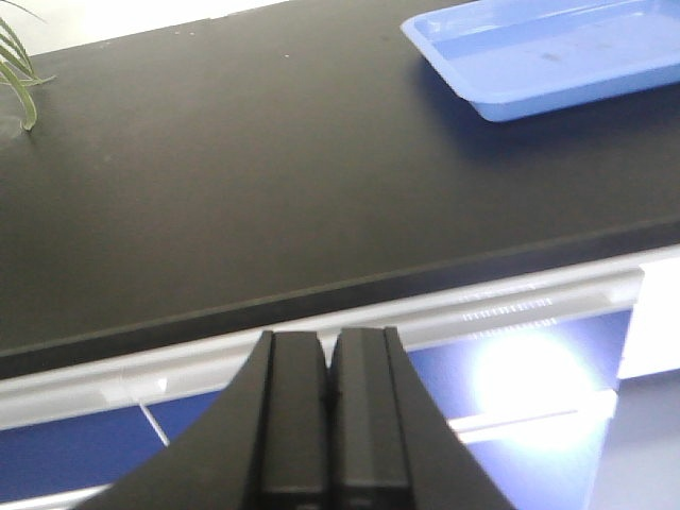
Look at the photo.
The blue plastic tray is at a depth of 53.1 centimetres.
